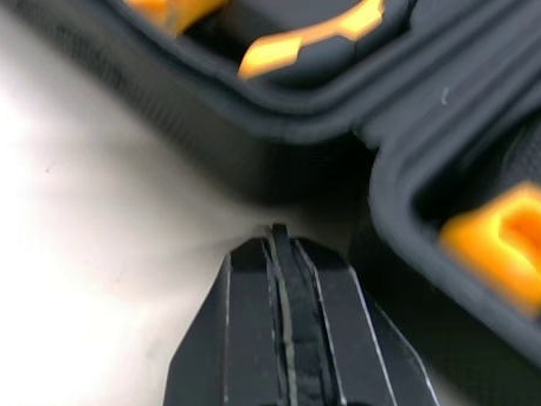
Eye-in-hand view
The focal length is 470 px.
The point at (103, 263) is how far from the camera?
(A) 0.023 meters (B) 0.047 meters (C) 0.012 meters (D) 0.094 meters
(D) 0.094 meters
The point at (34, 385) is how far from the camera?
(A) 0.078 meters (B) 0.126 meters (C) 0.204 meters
(A) 0.078 meters
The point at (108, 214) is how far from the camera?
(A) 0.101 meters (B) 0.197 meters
(A) 0.101 meters
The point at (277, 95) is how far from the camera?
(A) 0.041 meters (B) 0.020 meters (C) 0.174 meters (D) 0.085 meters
(D) 0.085 meters
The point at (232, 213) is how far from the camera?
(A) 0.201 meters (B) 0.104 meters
(B) 0.104 meters
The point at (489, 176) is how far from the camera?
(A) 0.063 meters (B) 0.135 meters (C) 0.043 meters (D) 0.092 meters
(D) 0.092 meters
